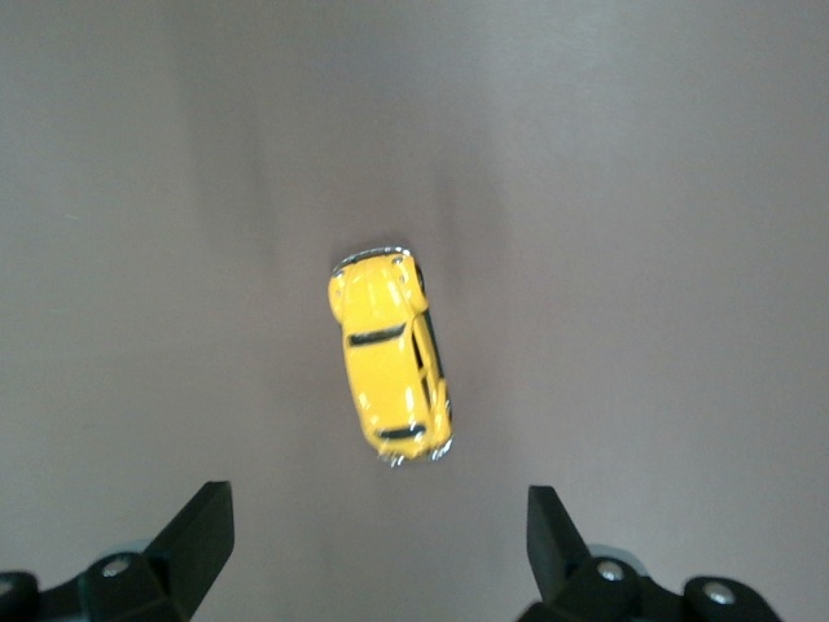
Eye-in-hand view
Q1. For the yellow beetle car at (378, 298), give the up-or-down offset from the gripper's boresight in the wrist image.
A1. 2.3 inches up

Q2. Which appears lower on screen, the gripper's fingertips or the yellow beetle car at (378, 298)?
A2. the gripper's fingertips

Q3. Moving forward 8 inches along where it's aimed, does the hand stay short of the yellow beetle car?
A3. no

